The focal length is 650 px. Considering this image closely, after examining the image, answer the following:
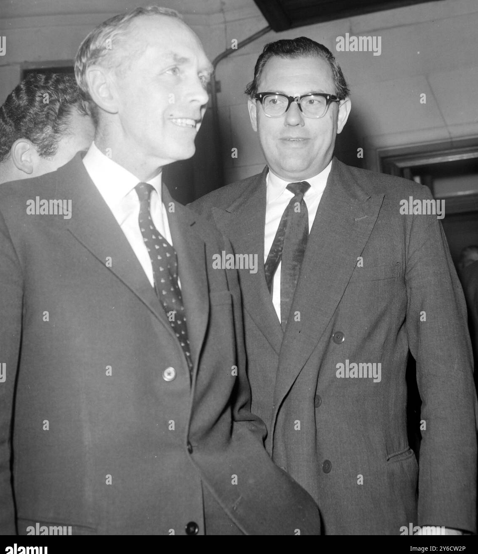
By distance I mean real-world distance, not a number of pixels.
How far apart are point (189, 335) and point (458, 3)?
2597 millimetres

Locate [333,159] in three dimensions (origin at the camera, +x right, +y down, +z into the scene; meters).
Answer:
(0.22, -0.27, 1.52)

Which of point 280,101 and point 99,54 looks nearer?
point 99,54

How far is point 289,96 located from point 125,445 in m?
0.87

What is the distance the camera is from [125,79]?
112 cm

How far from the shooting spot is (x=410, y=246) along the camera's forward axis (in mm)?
1379

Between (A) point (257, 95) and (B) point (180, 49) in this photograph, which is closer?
(B) point (180, 49)

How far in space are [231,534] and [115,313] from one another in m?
0.40

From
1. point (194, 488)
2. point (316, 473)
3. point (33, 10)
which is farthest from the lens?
point (33, 10)

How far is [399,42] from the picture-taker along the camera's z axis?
3063mm

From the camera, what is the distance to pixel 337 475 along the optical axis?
1296 millimetres

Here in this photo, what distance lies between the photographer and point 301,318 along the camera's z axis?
1294mm

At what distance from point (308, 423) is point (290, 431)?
39mm

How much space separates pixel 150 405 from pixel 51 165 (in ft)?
2.78

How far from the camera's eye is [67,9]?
9.11ft

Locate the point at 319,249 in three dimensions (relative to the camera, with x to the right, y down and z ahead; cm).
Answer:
(17, -6, 137)

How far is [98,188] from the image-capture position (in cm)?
109

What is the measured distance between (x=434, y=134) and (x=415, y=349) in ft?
6.35

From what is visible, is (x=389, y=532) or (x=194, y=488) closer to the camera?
(x=194, y=488)

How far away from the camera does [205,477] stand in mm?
998

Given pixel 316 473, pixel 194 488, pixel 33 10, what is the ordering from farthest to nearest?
1. pixel 33 10
2. pixel 316 473
3. pixel 194 488

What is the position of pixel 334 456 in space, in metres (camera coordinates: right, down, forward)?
(0.19, 0.36, 1.30)

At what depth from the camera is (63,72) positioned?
108 inches
